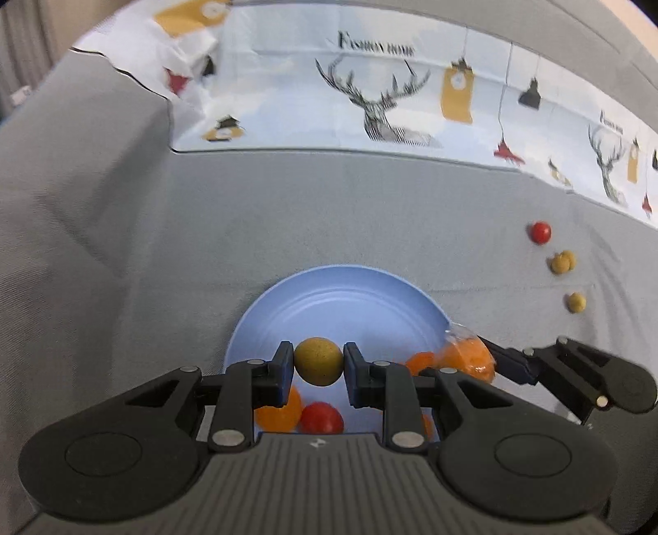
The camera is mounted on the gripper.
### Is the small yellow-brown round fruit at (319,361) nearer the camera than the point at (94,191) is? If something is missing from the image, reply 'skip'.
yes

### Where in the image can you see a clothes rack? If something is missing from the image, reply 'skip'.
skip

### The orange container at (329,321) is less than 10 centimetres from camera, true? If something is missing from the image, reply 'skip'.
skip

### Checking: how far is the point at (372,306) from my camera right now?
26.1 centimetres

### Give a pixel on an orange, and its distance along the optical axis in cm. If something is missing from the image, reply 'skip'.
(469,358), 16.3 centimetres

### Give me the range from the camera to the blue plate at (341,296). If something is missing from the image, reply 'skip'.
26.1 centimetres

